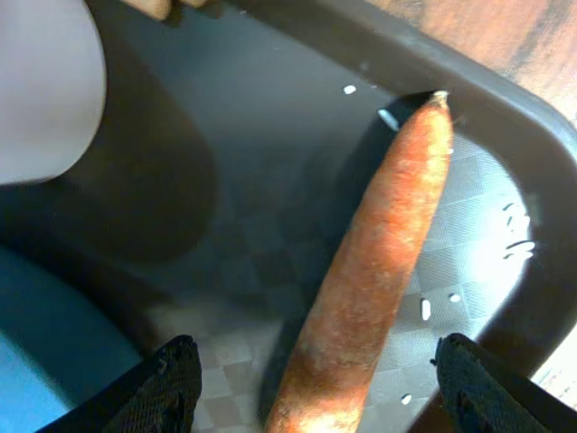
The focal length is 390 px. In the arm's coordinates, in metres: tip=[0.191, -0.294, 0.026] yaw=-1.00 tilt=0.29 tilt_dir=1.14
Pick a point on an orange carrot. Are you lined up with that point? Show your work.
Orange carrot: at (351, 318)
Going straight down, the gripper lands at: (318, 332)
Error right in the picture ≈ 0.009 m
Error up in the picture ≈ 0.005 m
Picture right, in the arm's axes = (cos(yaw), sin(yaw)) = (cos(-1.00), sin(-1.00)) = (0.540, -0.841)
Picture up, in the arm's axes = (-sin(yaw), cos(yaw)) = (0.841, 0.540)
Move = error right * picture right + error up * picture up = 0.009 * (0.540, -0.841) + 0.005 * (0.841, 0.540) = (0.009, -0.005) m
Goal = tip + move = (0.191, -0.294) + (0.009, -0.005) = (0.200, -0.299) m
Distance to move = sqrt(0.009^2 + (-0.005)^2) = 0.010 m
Lined up (within 0.02 m)? 0.010 < 0.02, so yes
